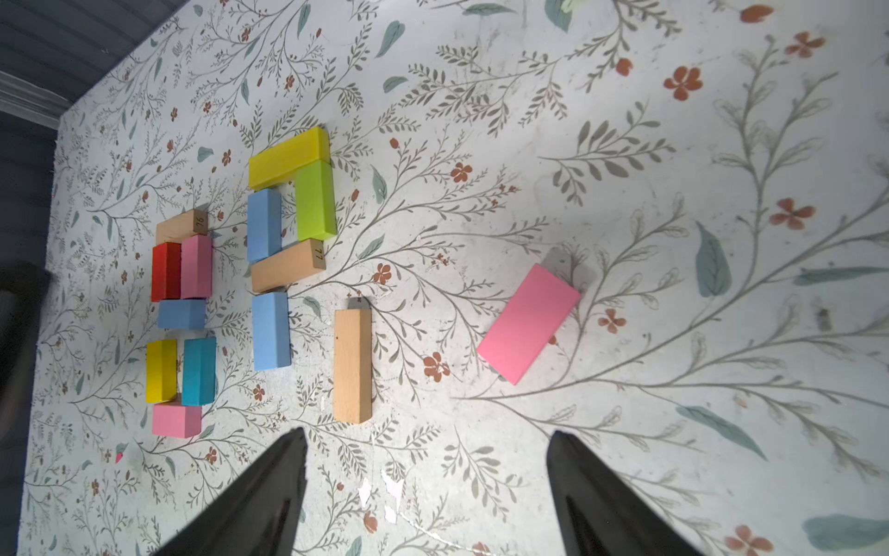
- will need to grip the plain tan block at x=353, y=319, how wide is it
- approx. 2.7 cm
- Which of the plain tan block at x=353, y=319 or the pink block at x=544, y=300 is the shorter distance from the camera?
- the pink block
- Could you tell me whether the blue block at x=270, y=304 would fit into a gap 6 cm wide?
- yes
